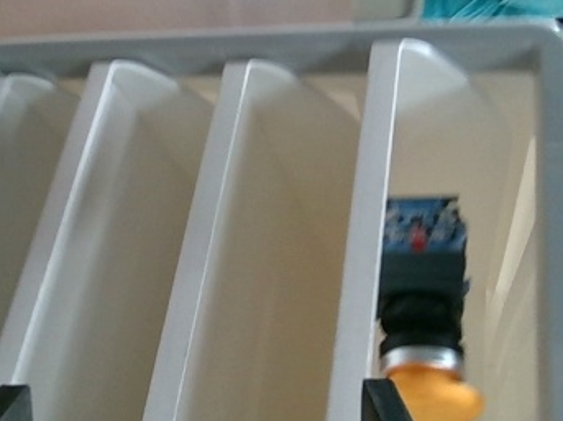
Q1. Could you estimate how far point (x=337, y=351) is from the camera?
A1. Approx. 0.21 m.

Q2. What's the camera depth reading for point (x=315, y=151)?
A2. Approx. 0.32 m.

Q3. What depth does the camera see point (x=388, y=374) at?
A3. Approx. 0.22 m.

